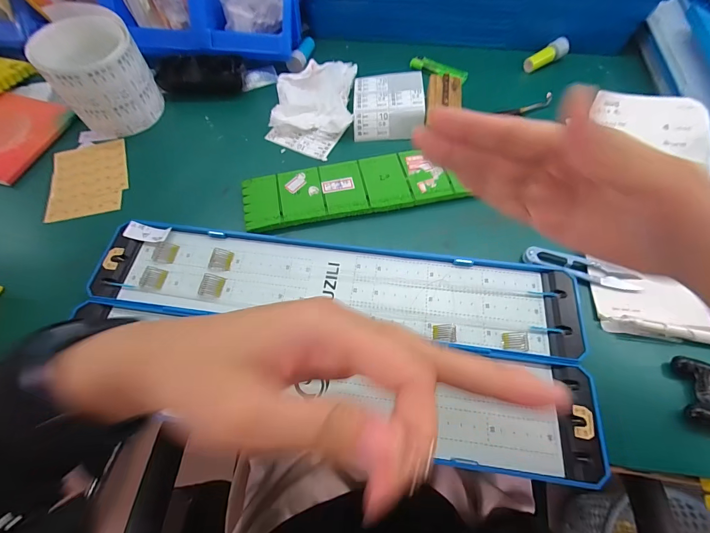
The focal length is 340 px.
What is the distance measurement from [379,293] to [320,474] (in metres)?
0.24

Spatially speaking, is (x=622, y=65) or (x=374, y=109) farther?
(x=622, y=65)

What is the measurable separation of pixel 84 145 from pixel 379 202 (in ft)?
1.22

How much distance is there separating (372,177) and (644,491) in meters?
0.43

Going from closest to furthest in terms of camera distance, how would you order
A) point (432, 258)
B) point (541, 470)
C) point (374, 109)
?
point (541, 470), point (432, 258), point (374, 109)

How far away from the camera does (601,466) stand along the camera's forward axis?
0.25m

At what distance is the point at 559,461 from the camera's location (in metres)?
0.26

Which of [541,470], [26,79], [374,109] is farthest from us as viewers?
[26,79]

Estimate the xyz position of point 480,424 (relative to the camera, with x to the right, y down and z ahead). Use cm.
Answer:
(9.9, 12.4, 26.9)

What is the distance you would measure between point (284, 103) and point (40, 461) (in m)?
0.40

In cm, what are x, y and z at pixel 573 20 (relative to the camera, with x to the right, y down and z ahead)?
(28.9, -32.4, 45.3)

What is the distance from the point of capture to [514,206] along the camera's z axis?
20.6cm

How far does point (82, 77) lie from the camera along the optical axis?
1.178 ft

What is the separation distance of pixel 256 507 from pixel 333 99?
1.646 ft

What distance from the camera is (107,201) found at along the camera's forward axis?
0.38m

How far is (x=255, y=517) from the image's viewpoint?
0.40m

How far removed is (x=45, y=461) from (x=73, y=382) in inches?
4.02

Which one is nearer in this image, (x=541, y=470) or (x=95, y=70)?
(x=541, y=470)

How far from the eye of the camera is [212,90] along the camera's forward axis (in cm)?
45.5

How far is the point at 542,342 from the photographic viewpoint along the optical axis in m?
0.30

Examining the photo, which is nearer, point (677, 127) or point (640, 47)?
point (677, 127)

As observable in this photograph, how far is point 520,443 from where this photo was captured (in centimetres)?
26.3

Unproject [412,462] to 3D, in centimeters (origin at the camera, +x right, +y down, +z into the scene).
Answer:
(1.7, 5.9, 10.3)
